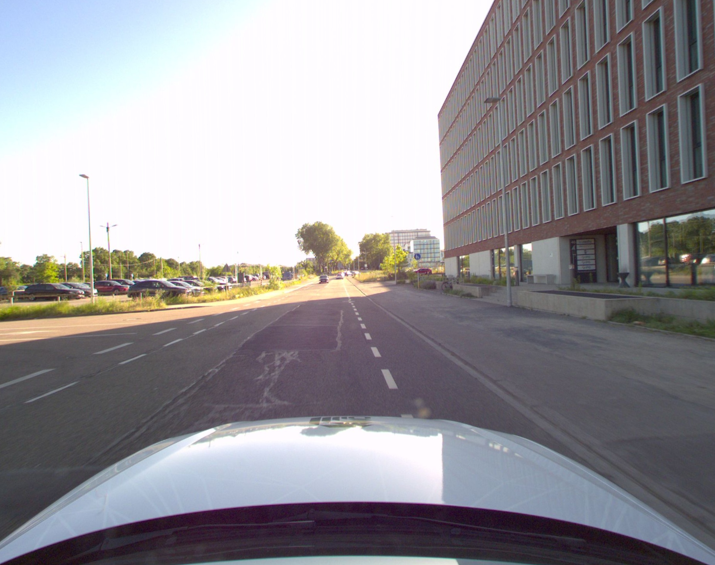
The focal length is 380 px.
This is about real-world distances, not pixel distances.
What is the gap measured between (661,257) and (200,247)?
7248cm

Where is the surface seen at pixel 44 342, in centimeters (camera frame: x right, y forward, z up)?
(-991, 1129, -187)

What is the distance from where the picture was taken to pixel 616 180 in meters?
16.4

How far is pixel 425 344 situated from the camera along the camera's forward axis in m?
8.70

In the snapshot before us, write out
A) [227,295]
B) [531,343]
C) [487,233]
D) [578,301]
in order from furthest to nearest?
[487,233] → [227,295] → [578,301] → [531,343]

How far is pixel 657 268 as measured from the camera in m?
16.2

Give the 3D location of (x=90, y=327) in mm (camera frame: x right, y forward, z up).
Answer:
(-10997, 14815, -1819)

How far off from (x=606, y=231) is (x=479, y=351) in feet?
50.1

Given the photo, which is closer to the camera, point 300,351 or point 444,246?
point 300,351

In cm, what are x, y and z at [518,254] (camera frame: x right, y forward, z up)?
(1103, 2677, 188)

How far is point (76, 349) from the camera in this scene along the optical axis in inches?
383

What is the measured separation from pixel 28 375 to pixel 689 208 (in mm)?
18899

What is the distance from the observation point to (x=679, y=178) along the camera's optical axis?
44.4 ft

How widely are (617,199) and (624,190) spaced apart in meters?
0.45

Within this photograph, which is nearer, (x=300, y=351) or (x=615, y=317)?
(x=300, y=351)

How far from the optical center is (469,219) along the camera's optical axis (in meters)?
37.4

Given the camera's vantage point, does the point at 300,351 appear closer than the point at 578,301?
Yes

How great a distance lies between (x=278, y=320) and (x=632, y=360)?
31.5 feet

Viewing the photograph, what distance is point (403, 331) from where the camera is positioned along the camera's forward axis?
1080cm

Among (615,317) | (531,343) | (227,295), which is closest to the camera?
(531,343)

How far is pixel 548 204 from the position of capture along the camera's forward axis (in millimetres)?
22598

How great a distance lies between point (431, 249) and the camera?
3414 centimetres

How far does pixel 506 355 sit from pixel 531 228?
19945 millimetres
